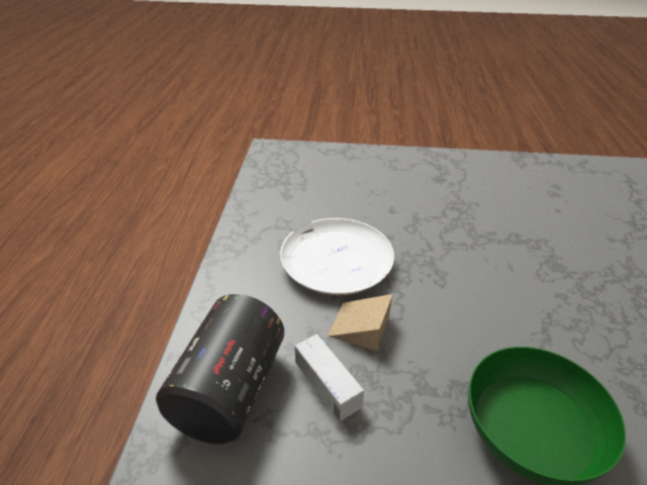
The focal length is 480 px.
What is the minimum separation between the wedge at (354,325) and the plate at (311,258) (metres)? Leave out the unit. 0.009
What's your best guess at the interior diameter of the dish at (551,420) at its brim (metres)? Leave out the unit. 0.119
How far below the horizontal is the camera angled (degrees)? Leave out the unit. 40
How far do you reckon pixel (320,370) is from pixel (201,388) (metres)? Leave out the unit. 0.112
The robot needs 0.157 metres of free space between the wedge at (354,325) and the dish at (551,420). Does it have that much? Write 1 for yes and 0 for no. 0
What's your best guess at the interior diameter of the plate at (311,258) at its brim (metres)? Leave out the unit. 0.132
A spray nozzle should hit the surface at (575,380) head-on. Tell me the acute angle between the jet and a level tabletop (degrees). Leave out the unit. 20
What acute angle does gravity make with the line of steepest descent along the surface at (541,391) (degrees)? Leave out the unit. 90
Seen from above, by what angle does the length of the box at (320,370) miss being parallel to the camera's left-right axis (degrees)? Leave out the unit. 56
